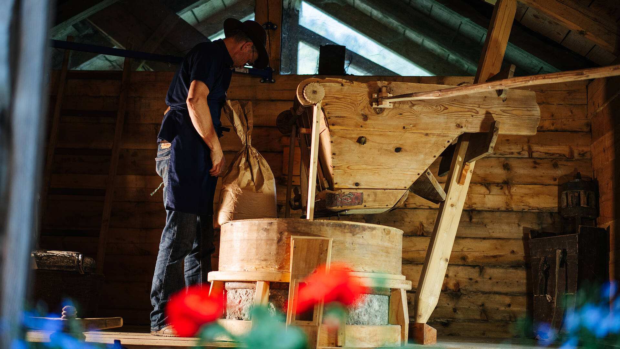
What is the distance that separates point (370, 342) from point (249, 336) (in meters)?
0.64

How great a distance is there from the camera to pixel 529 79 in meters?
2.43

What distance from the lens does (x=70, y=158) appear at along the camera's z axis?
409 centimetres

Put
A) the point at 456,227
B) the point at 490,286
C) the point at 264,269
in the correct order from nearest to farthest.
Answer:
the point at 264,269
the point at 456,227
the point at 490,286

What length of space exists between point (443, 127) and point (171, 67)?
266cm

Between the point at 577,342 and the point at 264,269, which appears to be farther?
the point at 577,342

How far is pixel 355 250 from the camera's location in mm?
2477

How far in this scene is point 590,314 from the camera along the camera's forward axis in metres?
3.26

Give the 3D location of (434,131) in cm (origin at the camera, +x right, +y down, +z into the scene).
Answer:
(78, -27, 286)

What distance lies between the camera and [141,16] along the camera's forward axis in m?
4.38

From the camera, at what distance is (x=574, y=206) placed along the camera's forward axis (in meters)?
3.66

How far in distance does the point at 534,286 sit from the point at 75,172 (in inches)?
156

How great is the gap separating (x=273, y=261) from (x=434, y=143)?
1.25m

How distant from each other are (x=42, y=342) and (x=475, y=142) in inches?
102

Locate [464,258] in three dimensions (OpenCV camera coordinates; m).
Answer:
(1.28, 0.70, 3.83)

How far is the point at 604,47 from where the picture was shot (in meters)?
3.43

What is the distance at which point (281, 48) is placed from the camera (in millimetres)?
4273

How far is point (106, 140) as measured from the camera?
4125 mm

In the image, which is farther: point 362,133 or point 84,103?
point 84,103

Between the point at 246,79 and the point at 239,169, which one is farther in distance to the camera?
the point at 246,79

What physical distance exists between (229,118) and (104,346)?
1745mm

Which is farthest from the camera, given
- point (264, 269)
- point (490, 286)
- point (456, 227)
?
point (490, 286)

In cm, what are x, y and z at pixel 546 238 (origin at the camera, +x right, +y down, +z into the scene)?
(185, 50, 360)
